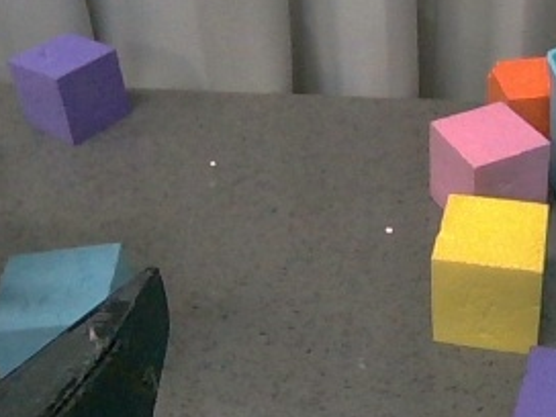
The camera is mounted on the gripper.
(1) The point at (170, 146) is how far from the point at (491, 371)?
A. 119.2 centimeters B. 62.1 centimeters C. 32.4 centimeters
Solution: C
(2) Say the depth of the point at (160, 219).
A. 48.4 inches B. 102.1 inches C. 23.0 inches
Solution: C
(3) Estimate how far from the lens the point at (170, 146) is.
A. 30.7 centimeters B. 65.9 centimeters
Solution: B
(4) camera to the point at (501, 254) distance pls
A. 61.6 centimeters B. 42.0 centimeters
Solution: B
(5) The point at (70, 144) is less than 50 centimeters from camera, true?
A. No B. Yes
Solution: A
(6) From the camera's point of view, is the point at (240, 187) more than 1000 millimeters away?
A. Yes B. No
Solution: B
